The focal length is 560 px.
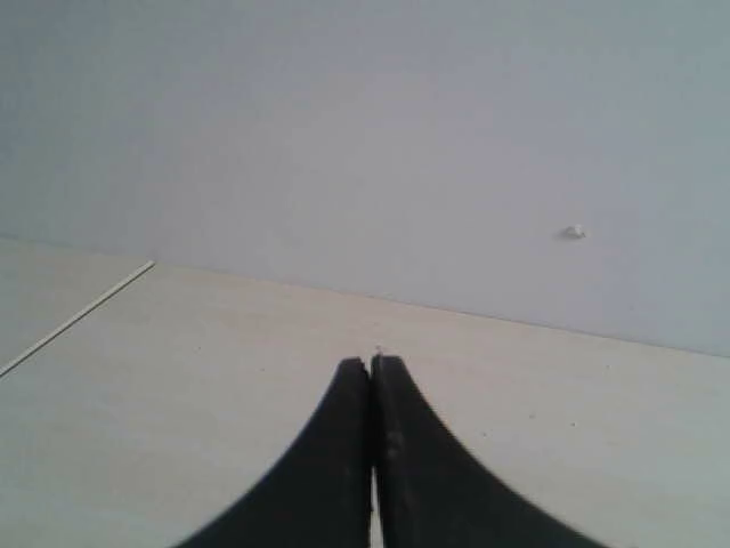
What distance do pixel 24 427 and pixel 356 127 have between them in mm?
417

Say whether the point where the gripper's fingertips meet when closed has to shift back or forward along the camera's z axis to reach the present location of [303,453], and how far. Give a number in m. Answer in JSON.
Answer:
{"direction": "back", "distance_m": 0.039}

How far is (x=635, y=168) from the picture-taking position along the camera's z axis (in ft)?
1.944

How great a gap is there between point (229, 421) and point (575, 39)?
47.6 cm

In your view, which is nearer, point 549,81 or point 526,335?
point 549,81

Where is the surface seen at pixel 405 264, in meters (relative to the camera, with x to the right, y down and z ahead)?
(0.053, 0.020, 0.691)

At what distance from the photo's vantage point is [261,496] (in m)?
0.070

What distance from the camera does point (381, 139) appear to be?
0.625 meters

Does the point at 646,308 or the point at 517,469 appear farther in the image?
the point at 646,308

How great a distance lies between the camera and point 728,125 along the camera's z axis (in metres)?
0.559

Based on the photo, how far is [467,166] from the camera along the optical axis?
0.622m

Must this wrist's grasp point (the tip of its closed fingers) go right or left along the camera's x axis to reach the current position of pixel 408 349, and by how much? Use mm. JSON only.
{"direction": "right", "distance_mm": 49}

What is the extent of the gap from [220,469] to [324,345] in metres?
0.202

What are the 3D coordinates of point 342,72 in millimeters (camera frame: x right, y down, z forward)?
(-21, -187, 599)

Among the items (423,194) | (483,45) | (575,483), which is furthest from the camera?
(423,194)

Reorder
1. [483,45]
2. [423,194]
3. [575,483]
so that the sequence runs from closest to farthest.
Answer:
1. [575,483]
2. [483,45]
3. [423,194]

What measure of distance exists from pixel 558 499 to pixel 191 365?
1.120ft

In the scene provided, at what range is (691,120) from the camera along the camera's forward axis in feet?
1.846

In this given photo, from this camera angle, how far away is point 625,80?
0.556 meters

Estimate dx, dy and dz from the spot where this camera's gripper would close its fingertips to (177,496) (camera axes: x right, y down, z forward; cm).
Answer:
(-13.0, 14.0, 27.3)

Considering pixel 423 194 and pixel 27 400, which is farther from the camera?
pixel 423 194

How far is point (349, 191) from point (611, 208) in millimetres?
291

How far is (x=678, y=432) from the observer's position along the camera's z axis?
1.708ft

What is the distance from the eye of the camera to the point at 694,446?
50.3cm

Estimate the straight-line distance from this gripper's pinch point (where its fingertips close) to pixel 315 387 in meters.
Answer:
0.423

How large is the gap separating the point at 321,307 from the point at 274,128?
0.722 ft

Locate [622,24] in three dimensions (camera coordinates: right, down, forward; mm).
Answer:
(245, -211, 535)
